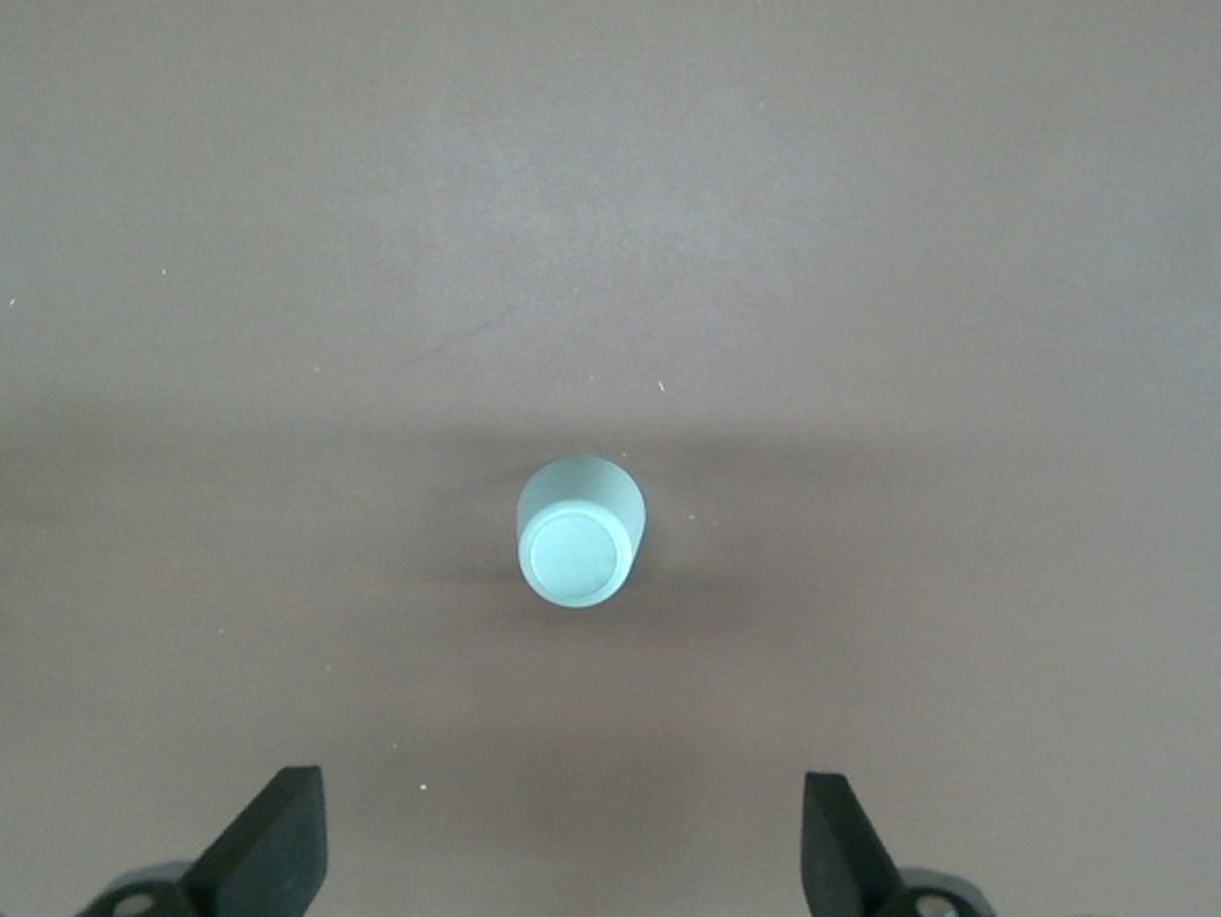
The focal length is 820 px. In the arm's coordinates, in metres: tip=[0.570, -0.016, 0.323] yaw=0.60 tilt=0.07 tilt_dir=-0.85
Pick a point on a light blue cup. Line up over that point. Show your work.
Light blue cup: at (582, 508)
Spot straight below the gripper: (594, 528)
Offset right in the image ≈ -0.006 m
Offset up in the image ≈ 0.010 m
Image right, in the arm's axes = (cos(yaw), sin(yaw)) = (cos(0.60), sin(0.60)) = (0.825, 0.565)
Image up, in the arm's axes = (-sin(yaw), cos(yaw)) = (-0.565, 0.825)
Move = offset right * image right + offset up * image up = -0.006 * (0.825, 0.565) + 0.010 * (-0.565, 0.825) = (-0.011, 0.005) m
Target = tip + move = (0.570, -0.016) + (-0.011, 0.005) = (0.559, -0.011) m
Distance to move = sqrt((-0.011)^2 + 0.005^2) = 0.012 m
Lined up to begin with (within 0.02 m)? 0.012 < 0.02, so yes
